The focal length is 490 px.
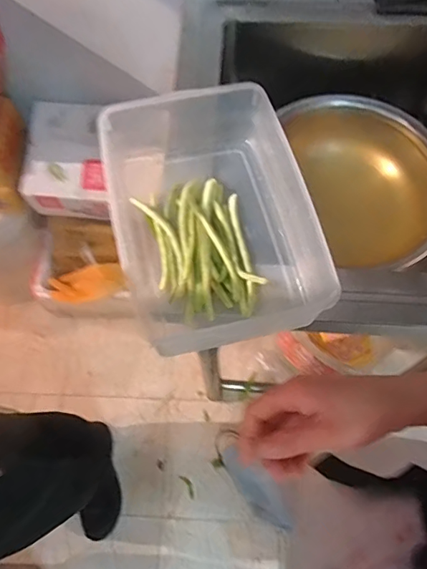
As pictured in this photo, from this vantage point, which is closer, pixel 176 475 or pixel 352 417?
pixel 352 417

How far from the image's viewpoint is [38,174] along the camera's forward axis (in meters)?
1.015

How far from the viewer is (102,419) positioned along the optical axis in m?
1.335

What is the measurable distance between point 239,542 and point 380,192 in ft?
2.968

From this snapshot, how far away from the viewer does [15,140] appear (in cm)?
103.6

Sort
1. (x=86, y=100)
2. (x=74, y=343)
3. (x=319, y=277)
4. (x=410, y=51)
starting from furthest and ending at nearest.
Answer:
(x=74, y=343) → (x=86, y=100) → (x=410, y=51) → (x=319, y=277)

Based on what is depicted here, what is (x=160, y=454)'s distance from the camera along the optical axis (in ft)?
4.247

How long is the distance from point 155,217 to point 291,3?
491 millimetres

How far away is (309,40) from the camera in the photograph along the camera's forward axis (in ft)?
2.928

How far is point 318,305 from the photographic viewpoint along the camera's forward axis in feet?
1.744

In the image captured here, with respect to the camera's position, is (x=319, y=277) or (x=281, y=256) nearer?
(x=319, y=277)

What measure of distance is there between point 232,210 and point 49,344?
0.964 meters

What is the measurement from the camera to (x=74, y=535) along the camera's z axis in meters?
1.211

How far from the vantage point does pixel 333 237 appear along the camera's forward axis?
3.016ft

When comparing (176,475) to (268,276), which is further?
(176,475)

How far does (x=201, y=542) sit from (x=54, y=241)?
0.870 metres

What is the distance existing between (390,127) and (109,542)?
1146mm

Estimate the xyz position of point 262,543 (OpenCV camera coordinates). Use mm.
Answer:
(122, 646, 1195)

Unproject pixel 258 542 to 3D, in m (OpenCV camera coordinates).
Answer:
(0.113, 0.643, 1.197)

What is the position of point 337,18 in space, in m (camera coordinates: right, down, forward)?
(0.211, -0.455, 0.842)

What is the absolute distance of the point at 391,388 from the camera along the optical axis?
1.111 feet

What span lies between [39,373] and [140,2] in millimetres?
990

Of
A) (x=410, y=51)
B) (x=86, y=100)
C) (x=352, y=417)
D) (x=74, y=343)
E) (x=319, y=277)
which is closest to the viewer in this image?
(x=352, y=417)
